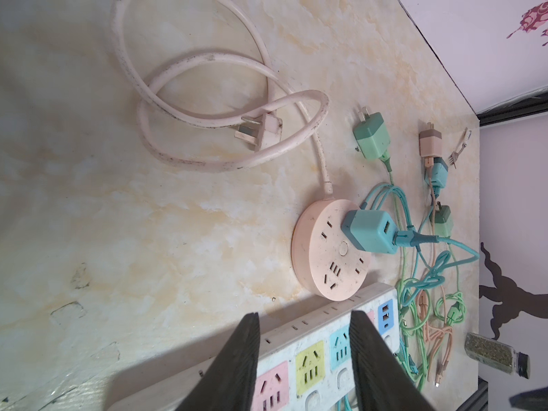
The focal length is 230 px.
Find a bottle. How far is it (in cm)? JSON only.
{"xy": [494, 352], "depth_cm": 50.8}
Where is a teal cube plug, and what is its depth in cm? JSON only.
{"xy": [369, 231], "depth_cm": 21.8}
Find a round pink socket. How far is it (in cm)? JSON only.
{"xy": [325, 257], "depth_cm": 23.0}
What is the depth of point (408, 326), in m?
0.383
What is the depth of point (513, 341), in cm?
61.3
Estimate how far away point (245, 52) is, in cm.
21.5
